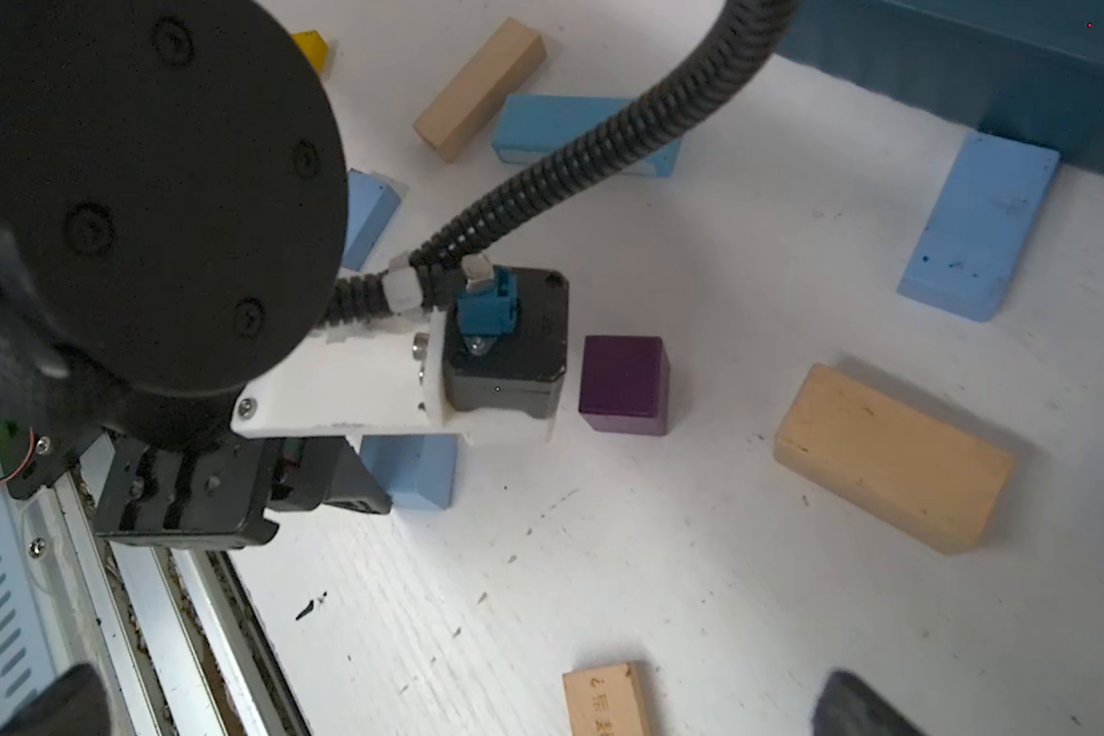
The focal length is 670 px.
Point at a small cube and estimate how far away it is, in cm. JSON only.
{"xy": [628, 367], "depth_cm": 25.1}
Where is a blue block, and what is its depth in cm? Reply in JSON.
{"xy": [968, 250], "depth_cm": 23.6}
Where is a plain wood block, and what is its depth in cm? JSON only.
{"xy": [914, 470], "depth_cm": 20.7}
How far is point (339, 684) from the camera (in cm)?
28.0
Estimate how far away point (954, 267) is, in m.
0.236
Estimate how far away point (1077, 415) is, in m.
0.220
